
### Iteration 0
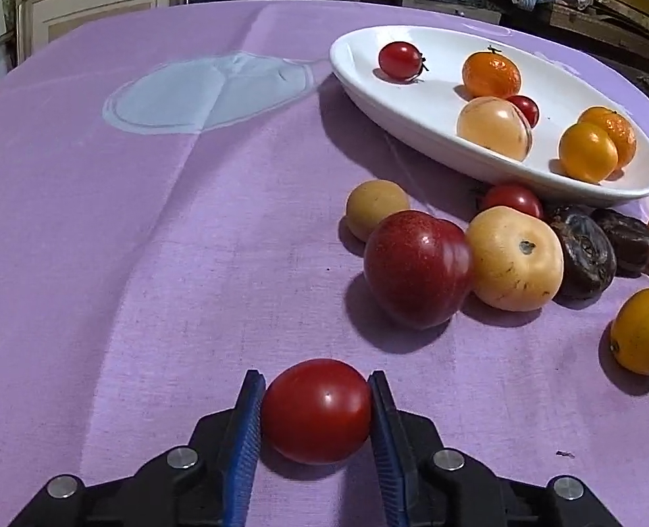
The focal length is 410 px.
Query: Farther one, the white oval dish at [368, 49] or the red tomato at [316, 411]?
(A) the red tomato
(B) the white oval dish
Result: B

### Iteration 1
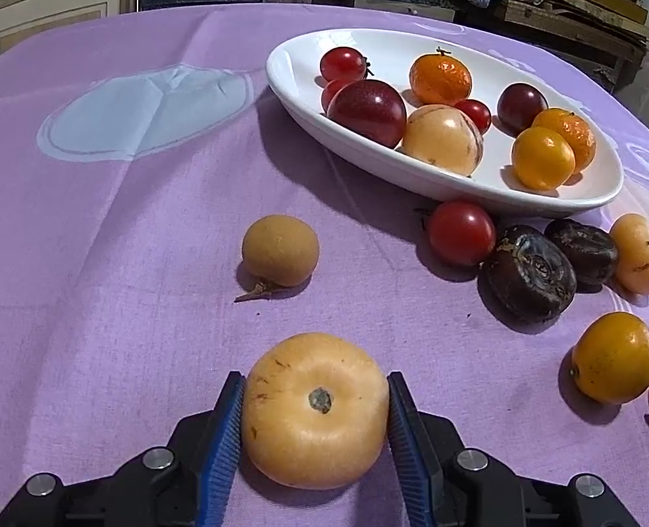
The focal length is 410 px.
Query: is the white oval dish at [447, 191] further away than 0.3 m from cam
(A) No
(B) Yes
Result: A
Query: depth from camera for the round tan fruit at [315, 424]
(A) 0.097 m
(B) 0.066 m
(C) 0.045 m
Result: A
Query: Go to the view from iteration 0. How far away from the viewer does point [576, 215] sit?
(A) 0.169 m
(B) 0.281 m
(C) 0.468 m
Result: A
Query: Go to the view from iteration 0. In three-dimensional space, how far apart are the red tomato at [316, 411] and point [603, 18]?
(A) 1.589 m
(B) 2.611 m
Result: A

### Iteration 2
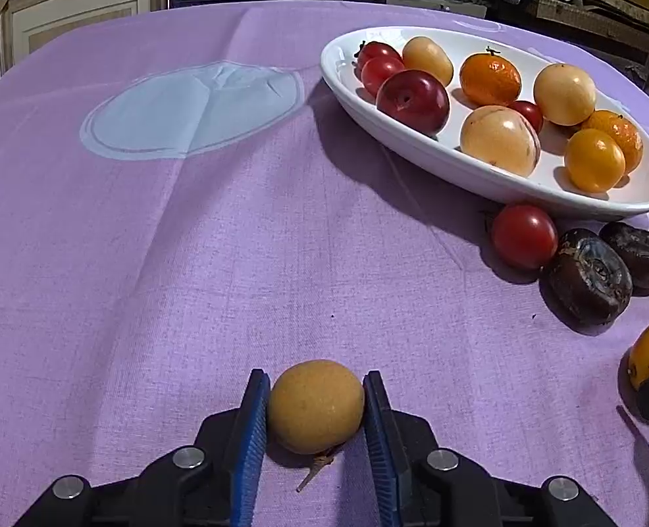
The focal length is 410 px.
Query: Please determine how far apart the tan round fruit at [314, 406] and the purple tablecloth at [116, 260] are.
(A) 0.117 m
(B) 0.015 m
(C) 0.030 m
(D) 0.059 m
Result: A
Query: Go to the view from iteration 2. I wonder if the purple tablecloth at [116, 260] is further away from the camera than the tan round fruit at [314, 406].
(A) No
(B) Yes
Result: B
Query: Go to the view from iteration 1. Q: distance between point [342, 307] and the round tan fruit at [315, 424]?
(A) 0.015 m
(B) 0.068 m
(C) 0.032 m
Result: B

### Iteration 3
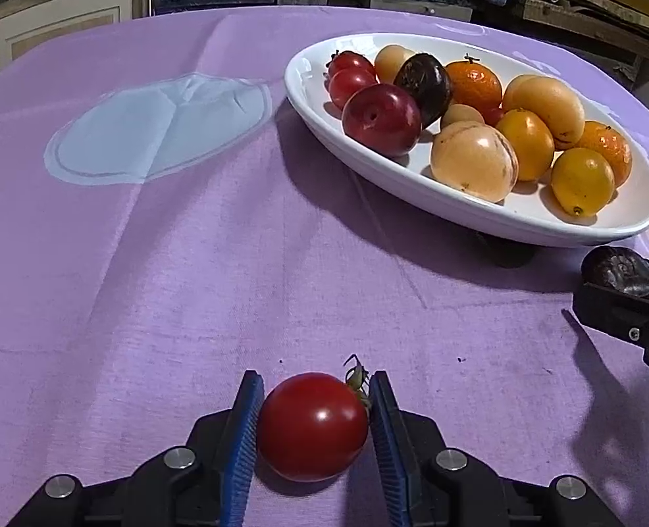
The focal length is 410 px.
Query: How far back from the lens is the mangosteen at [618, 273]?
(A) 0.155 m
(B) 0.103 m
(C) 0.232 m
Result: A
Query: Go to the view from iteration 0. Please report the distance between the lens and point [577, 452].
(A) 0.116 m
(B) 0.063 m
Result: A
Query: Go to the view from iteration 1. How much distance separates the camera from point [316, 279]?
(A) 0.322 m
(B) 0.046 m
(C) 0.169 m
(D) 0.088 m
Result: C
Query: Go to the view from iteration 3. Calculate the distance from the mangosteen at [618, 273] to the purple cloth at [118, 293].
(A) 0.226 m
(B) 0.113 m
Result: A
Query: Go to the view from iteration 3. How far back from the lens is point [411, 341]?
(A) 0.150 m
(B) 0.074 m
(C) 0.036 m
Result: A
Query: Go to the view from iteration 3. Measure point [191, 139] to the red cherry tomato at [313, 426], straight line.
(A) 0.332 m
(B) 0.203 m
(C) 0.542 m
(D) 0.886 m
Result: B
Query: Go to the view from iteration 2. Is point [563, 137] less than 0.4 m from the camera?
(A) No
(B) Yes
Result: B
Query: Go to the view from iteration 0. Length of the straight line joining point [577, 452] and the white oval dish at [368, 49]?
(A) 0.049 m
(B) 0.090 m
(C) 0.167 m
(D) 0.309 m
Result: D
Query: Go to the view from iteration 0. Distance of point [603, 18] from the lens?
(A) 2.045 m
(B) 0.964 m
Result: B
